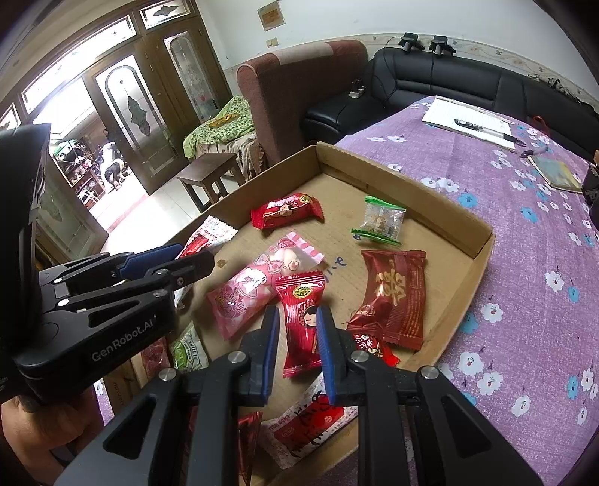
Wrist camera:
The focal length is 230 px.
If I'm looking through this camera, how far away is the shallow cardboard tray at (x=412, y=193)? 17.5 cm
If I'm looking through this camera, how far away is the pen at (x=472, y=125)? 28.3 cm
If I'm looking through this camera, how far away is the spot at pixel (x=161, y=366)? 13.5 cm
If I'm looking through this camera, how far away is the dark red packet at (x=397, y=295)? 13.1 cm
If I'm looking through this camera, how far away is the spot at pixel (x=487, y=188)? 19.5 cm
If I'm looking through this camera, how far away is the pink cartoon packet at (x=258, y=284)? 15.9 cm
